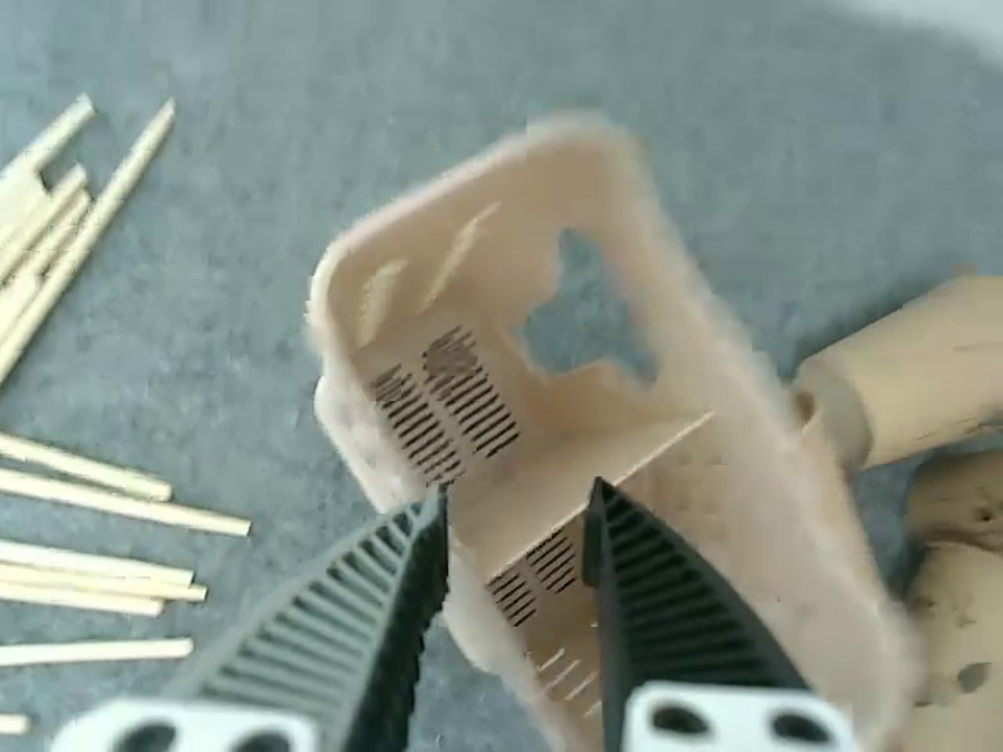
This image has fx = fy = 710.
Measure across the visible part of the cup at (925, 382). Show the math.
True size ≈ 6.8 cm
Opposite edges: (887, 315), (957, 439)
Size in pixels = √((957 - 887)² + (439 - 315)²) = 142 px
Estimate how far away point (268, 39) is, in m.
0.294
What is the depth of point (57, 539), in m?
0.251
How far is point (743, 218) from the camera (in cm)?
36.7
